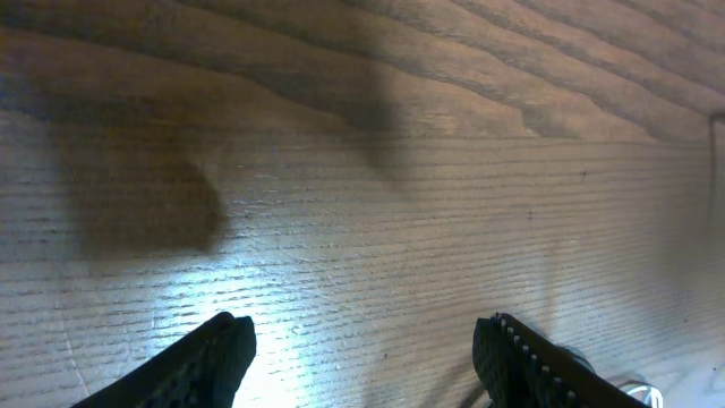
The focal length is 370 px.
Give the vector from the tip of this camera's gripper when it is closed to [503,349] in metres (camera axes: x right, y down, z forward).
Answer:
(0.033, 0.000, -0.009)

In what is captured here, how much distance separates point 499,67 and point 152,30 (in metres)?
0.118

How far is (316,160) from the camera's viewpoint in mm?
121

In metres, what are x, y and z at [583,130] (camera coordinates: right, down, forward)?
(0.104, -0.035, 0.173)

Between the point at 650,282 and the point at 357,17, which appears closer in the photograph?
the point at 357,17

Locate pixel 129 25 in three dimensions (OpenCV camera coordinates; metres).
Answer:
(-0.059, -0.045, 0.092)

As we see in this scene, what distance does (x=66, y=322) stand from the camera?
0.102 m

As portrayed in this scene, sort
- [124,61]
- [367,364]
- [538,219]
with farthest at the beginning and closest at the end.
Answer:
[538,219]
[367,364]
[124,61]

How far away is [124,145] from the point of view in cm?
9.8

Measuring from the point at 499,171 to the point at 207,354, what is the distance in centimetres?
12.8

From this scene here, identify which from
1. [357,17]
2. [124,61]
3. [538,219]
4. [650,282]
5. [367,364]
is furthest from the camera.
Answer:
[650,282]

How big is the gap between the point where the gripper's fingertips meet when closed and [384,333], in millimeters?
60

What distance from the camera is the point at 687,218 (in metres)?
0.236

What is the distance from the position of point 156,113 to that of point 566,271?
0.199m

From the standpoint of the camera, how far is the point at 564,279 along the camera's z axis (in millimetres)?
195

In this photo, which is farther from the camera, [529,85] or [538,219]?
[538,219]

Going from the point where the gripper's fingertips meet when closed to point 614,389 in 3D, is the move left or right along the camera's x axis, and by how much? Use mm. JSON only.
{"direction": "right", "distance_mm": 42}

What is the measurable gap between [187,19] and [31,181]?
0.187ft

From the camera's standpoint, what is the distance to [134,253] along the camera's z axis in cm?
10.5

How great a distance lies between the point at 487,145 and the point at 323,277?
0.084m

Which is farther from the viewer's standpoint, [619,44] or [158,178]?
[619,44]

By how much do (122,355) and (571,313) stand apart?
0.698 feet

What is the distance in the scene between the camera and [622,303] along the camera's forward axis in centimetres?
22.7

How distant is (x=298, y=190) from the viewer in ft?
0.397

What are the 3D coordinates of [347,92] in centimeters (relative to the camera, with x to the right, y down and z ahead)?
(-0.6, -3.6, 12.0)

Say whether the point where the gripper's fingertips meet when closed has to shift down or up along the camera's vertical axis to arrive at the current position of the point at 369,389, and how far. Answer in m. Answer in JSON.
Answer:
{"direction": "down", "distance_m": 0.045}

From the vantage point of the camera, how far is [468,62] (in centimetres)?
13.7
